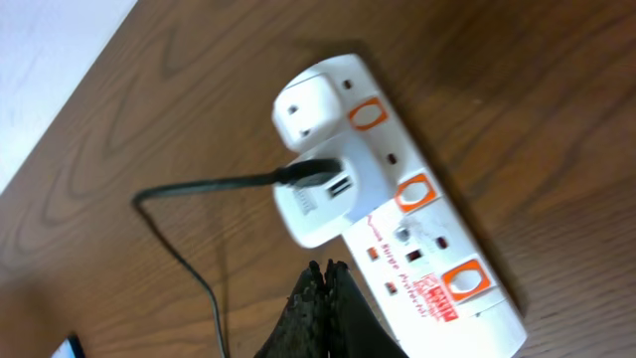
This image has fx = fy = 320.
The spot at (314, 61) closer than the spot at (299, 224)?
No.
Need depth of the spot at (135, 312) from the camera. A rough figure will do. Say it as you would aloud.
Thirty-six centimetres.
Where along the depth axis is the spot at (556, 83), counting from the camera? A rough figure will do. Say it as you would aloud.
Seventeen centimetres.
dist the spot at (358, 201) to the spot at (135, 312)? A rough figure will do. Say it as you would aloud.
Thirty-three centimetres.
I'd like to know which is nearer the camera: the spot at (223, 332) or the spot at (358, 201).
The spot at (358, 201).
